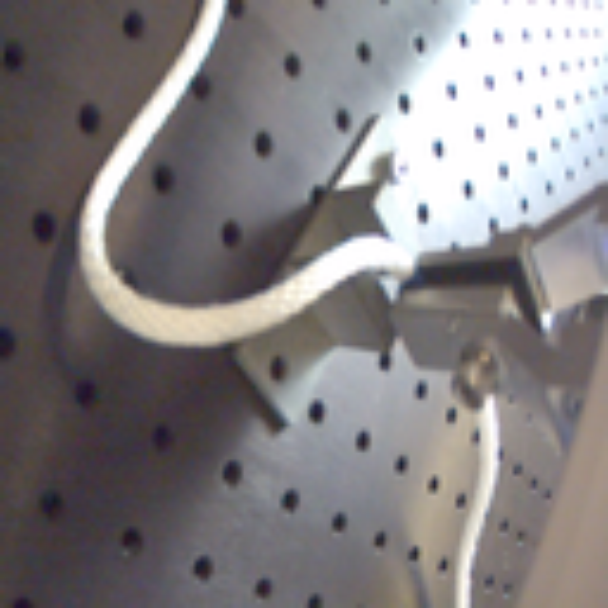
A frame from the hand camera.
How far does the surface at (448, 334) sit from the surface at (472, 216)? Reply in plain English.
The segment joining the surface at (472, 216) and the surface at (448, 334) has a length of 118 mm.

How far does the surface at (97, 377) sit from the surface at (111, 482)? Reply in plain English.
The segment joining the surface at (111, 482) and the surface at (97, 377) has a length of 22 mm.

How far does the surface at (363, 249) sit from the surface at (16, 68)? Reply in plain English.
The segment joining the surface at (16, 68) and the surface at (363, 249) has a length of 99 mm.

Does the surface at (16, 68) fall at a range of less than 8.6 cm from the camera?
nope

